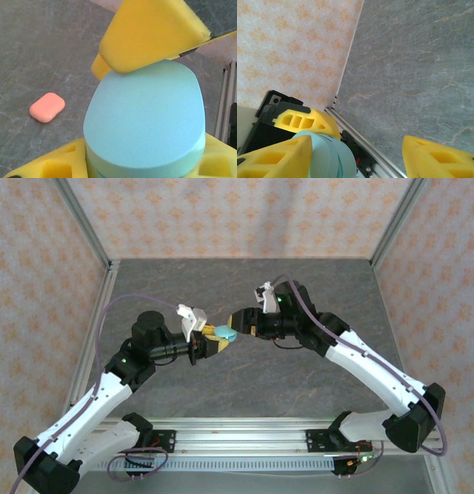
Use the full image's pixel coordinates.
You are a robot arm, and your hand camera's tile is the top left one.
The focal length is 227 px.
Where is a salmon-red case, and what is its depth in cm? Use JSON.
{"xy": [46, 106], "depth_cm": 40.8}
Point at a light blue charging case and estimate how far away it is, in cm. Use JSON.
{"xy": [147, 121], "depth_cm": 7.1}
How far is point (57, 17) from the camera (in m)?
0.67
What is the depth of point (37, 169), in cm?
6.6
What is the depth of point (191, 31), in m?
0.08
